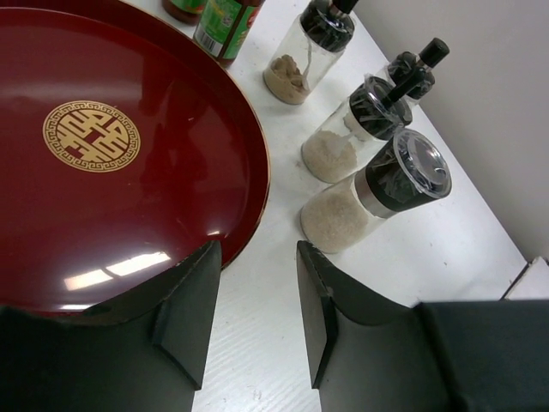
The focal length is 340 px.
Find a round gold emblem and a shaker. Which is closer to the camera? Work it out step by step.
Round gold emblem: at (88, 135), depth ~ 26.8 cm
Shaker: at (407, 176), depth ~ 24.1 cm
Compare the depths: 24.1 < 26.8
Answer: shaker
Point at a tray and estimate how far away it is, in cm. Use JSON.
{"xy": [134, 156], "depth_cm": 28.0}
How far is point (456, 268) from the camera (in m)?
0.452
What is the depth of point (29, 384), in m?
0.039
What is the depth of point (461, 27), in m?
0.597
